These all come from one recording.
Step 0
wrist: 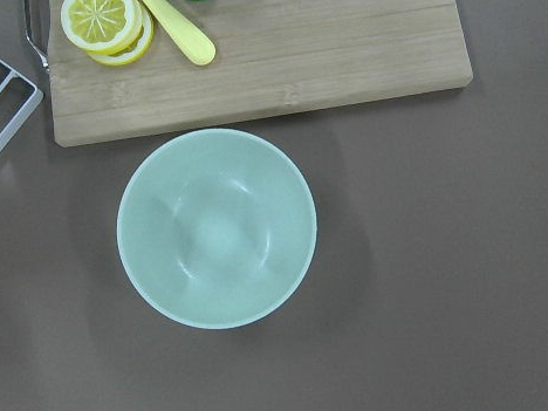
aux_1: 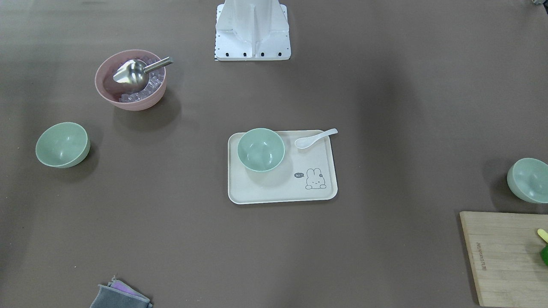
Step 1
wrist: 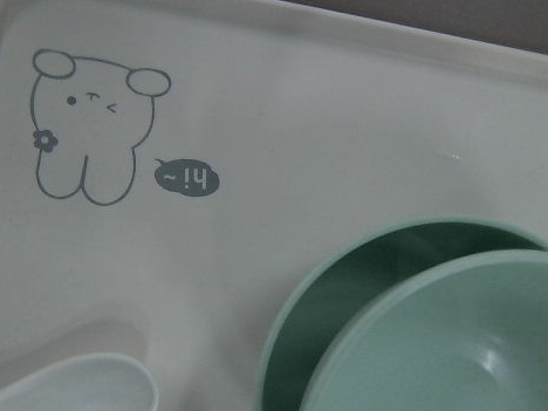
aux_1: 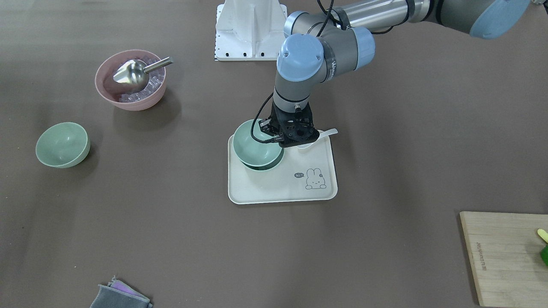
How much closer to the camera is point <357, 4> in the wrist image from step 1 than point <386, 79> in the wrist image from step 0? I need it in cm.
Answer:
18.8 cm
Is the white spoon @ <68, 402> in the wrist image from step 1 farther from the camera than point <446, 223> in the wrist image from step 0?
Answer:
no
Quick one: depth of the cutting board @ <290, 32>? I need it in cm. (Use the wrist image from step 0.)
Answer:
approx. 43.4 cm
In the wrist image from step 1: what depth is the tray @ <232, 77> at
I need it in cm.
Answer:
approx. 23.7 cm
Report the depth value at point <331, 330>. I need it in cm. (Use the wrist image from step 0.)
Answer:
approx. 40.7 cm
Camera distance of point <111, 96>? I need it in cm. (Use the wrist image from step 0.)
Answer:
approx. 42.2 cm
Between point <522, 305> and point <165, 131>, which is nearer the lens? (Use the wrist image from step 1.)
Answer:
point <522, 305>
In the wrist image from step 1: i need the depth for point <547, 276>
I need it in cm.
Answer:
approx. 18.4 cm
